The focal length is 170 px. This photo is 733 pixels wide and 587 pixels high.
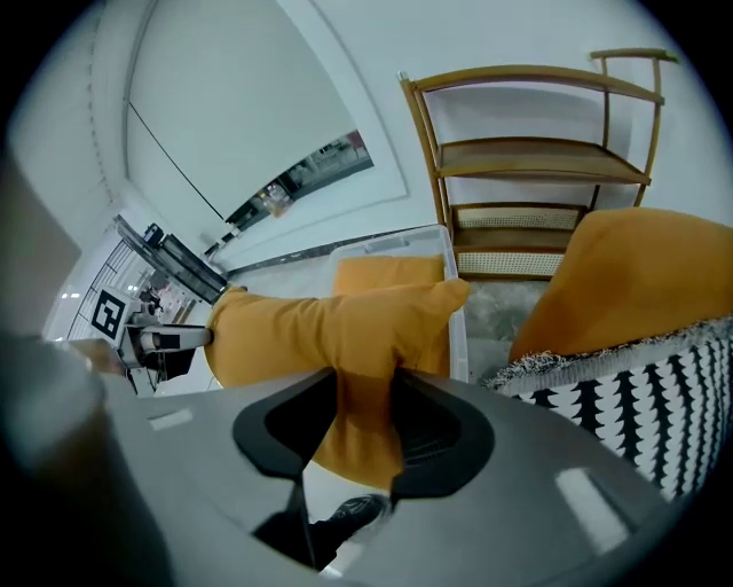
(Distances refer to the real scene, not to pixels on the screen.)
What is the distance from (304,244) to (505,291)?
49.23 inches

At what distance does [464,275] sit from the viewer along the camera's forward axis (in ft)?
2.048

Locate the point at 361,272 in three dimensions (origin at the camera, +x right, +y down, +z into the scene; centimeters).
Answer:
(-1.6, -6.2, 58.5)

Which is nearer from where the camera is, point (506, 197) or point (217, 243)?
point (506, 197)

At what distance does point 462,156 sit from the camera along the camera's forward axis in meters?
0.415

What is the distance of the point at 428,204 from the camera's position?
0.737 meters

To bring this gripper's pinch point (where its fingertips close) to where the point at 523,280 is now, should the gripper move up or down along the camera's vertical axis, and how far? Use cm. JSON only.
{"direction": "up", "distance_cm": 9.2}

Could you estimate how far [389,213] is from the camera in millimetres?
844

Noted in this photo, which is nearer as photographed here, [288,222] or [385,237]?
[385,237]

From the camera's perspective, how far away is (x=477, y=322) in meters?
0.560

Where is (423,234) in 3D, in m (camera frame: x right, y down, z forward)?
(0.188, -0.185, 0.540)

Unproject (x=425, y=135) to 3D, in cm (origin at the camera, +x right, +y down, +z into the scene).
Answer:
(14.3, -37.3, 32.3)

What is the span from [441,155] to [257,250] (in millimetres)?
1632

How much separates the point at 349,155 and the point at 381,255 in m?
0.870

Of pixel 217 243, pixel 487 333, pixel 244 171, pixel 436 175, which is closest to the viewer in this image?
pixel 436 175

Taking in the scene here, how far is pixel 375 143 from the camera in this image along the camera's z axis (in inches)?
22.46

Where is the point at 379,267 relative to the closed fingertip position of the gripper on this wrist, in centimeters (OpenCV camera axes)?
(5.1, -12.7, 45.5)

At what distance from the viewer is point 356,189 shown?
854 millimetres

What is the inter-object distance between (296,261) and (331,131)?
3.446 feet

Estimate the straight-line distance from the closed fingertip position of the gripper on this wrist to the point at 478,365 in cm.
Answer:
56.8

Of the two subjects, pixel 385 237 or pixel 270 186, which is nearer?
pixel 385 237

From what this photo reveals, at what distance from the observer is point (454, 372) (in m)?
0.270

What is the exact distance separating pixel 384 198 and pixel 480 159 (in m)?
0.477

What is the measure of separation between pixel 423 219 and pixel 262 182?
1.149 metres

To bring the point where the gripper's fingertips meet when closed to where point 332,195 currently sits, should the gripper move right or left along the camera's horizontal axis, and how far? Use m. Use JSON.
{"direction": "left", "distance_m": 0.196}

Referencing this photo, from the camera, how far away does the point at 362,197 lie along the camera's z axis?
807mm

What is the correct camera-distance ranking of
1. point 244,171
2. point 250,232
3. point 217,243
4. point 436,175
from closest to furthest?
1. point 436,175
2. point 244,171
3. point 250,232
4. point 217,243
